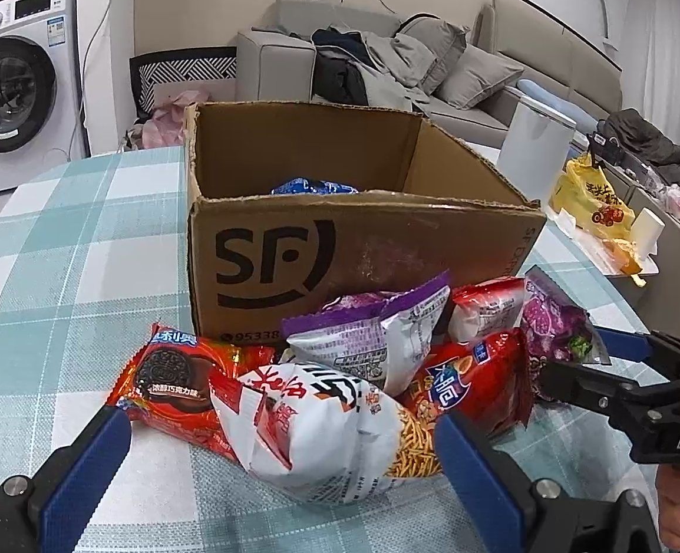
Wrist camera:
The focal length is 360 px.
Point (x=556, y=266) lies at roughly 0.455 metres from the camera.
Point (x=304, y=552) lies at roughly 0.154 metres from the camera.
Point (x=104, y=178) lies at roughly 0.414 metres from the camera.
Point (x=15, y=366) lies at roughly 0.187 metres from the camera.
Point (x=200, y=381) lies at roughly 0.194 metres from the camera.
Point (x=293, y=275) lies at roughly 0.206 metres from the camera.
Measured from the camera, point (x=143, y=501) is 0.153 metres away.
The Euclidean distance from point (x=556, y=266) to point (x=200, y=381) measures 0.480 metres.
